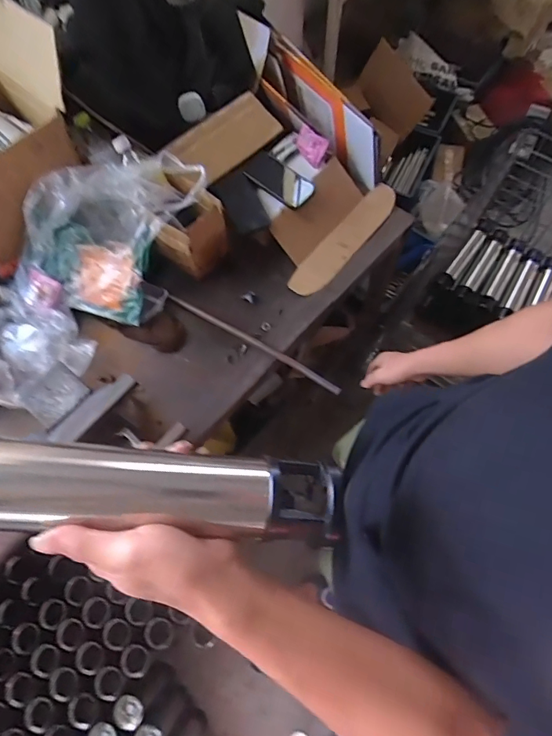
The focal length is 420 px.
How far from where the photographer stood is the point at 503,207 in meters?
1.975

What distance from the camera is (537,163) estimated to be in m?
1.365

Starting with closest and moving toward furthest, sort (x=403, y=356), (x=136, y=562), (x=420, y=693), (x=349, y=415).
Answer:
(x=136, y=562), (x=420, y=693), (x=403, y=356), (x=349, y=415)

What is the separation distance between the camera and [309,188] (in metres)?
0.971

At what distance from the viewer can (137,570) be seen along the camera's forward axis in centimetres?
27.1

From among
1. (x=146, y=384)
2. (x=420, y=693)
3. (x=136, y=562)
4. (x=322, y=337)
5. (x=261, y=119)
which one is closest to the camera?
(x=136, y=562)

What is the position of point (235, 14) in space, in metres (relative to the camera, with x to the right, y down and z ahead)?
(-0.093, -0.820, 0.985)

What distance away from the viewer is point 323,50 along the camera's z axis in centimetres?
194.6

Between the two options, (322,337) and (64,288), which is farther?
(322,337)

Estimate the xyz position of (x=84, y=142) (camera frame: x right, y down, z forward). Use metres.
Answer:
(-0.388, -0.456, 0.859)

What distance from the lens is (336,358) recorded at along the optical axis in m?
1.509

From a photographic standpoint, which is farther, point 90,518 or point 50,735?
point 50,735

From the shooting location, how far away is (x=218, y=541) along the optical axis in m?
0.311

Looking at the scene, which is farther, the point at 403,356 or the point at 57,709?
the point at 57,709

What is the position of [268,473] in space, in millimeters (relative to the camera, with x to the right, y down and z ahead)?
(-6, 82, 331)

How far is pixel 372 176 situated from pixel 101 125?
1.966ft

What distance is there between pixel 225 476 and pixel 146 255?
65.0 centimetres

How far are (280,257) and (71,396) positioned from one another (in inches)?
20.57

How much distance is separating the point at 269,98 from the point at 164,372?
72.6 centimetres

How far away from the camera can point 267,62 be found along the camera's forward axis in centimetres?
105.0

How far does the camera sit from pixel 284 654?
284 mm

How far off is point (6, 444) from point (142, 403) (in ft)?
1.783

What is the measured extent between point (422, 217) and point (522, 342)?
4.892 ft
